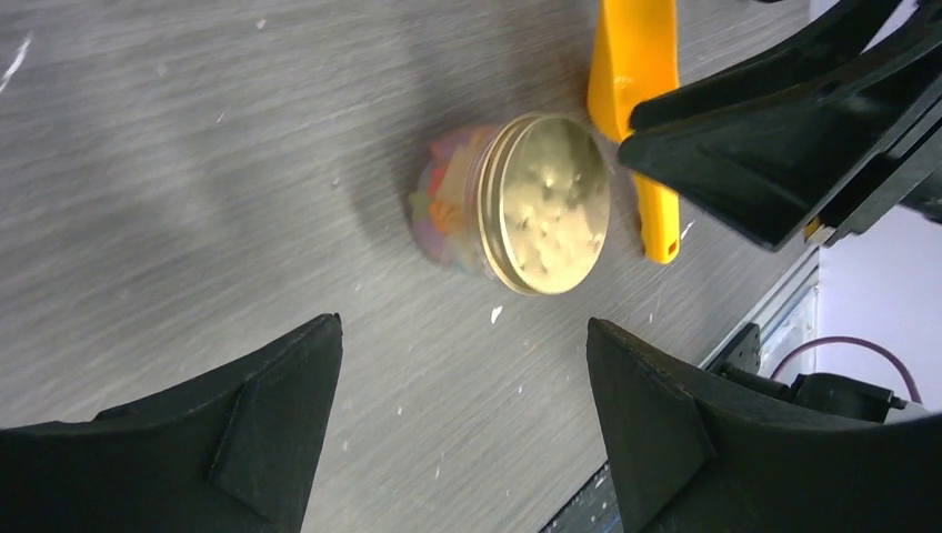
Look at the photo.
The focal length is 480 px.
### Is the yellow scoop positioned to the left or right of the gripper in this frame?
Right.

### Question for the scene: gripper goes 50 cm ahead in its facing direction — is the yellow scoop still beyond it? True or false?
False.

